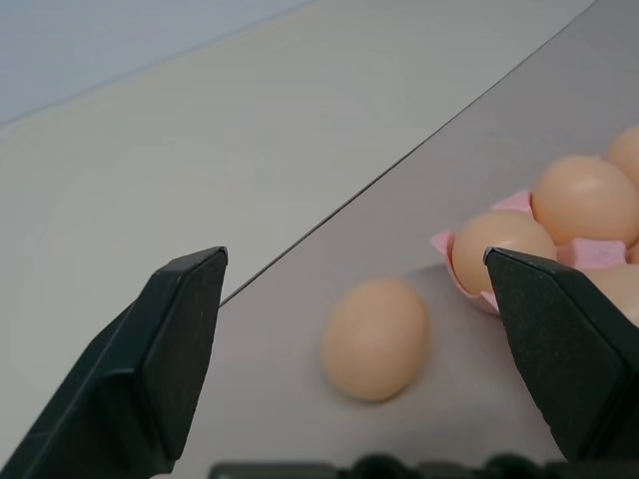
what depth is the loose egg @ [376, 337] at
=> 13.4 cm
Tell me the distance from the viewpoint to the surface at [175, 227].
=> 24.5 cm
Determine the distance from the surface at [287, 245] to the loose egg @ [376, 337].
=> 9.9 cm
